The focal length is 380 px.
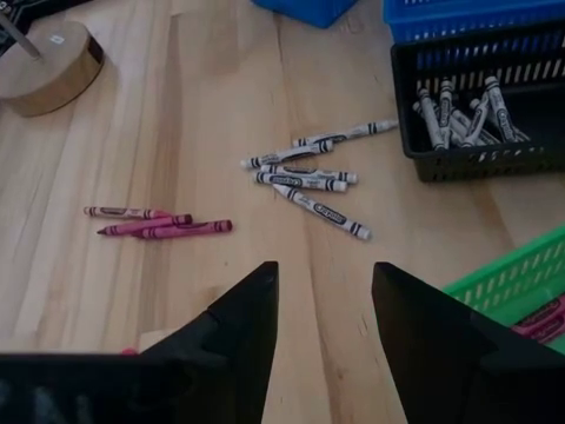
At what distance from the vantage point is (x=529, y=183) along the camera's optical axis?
26.4cm

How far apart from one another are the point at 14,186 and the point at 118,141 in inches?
4.87

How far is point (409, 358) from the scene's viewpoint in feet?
0.266

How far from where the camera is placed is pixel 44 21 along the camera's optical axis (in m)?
0.593

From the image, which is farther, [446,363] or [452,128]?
[452,128]

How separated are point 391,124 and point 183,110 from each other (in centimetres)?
21.7

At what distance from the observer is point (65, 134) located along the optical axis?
1.436ft

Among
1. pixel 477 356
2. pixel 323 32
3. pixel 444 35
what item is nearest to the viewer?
pixel 477 356

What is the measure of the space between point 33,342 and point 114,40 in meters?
0.394

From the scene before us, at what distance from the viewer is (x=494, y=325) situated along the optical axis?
0.067 metres

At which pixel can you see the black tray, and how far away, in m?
(527, 150), 0.231 m

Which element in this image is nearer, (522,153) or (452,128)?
(522,153)

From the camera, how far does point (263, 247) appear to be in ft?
0.967

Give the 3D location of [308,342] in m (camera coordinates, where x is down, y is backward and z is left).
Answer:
(0.085, -0.249, -0.018)

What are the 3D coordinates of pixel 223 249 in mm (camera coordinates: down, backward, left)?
(29, -304, 47)

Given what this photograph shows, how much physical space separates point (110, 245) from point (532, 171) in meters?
0.340

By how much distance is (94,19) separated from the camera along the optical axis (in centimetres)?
56.3

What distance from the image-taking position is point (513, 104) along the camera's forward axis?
0.297 meters
